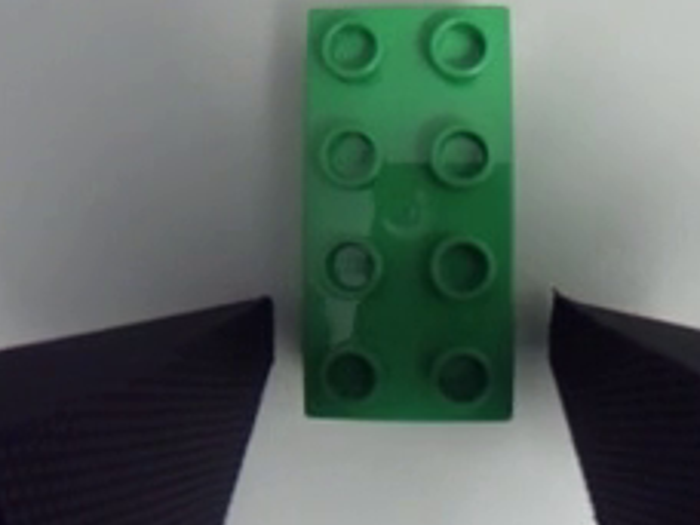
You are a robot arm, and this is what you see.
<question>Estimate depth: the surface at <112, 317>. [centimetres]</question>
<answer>About 13.0 cm.</answer>
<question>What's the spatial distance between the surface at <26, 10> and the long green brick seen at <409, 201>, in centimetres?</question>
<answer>Looks like 9.4 cm.</answer>
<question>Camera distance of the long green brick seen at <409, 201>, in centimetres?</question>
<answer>Somewhere near 10.1 cm.</answer>
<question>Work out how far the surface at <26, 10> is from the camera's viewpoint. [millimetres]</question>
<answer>Depth: 131 mm.</answer>
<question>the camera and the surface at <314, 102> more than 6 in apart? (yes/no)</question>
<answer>no</answer>
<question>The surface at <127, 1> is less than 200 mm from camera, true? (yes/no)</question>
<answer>yes</answer>
